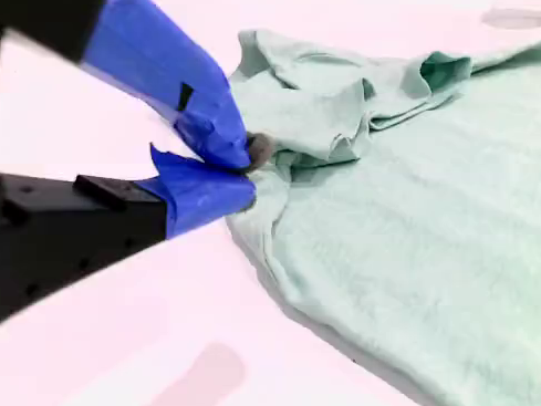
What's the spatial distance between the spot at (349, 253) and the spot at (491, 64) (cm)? 15.8
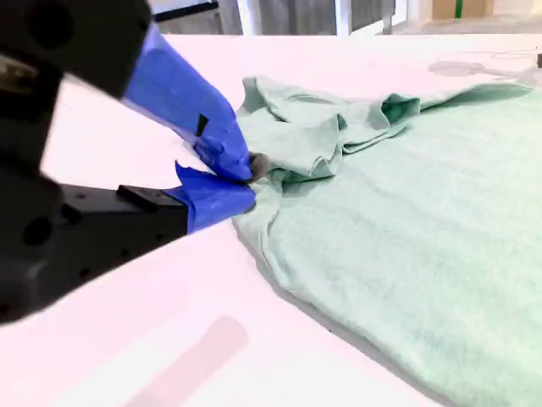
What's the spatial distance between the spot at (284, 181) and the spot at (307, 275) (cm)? 6.4
